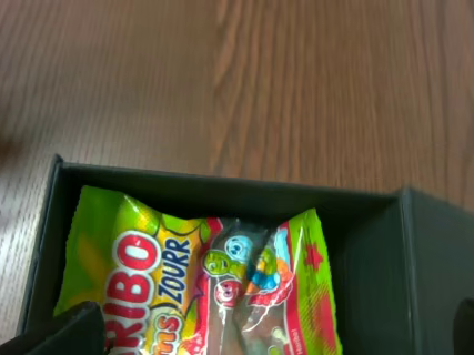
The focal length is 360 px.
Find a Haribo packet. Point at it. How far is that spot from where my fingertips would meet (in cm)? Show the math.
Where the fingertips would meet: at (272, 330), depth ≈ 9.5 cm
Haribo packet: at (208, 286), depth ≈ 21.4 cm
Ahead = object depth − fingertip depth = 21.4 − 9.5 = 11.9 cm
Right of the fingertips ≈ -3.8 cm
Down from the fingertips ≈ 1.8 cm
Straight-line distance = √(ahead² + right² + down²) = √(11.9² + (-3.8)² + 1.8²) = 12.6 cm
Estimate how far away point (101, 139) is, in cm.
25.5
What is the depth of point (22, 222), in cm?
22.8
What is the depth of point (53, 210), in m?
0.171
